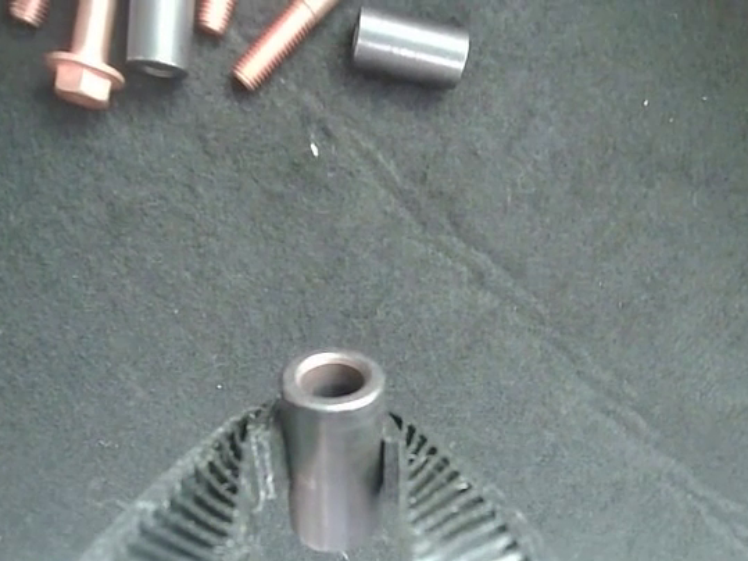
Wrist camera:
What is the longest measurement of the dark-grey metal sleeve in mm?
41
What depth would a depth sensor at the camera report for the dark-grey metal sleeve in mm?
116
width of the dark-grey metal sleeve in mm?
19
